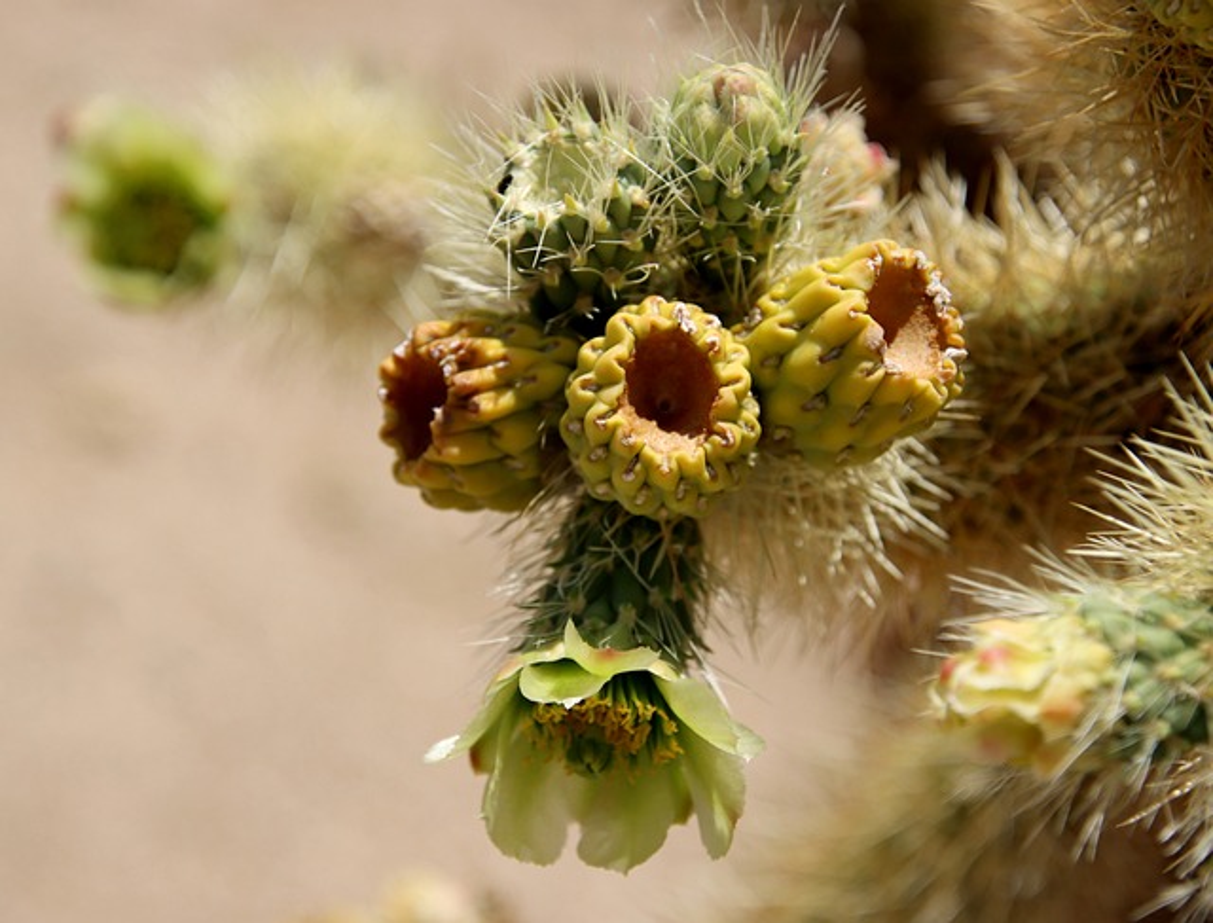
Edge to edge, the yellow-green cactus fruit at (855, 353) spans 2.2 cm.
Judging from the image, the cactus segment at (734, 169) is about 2.6 cm long.
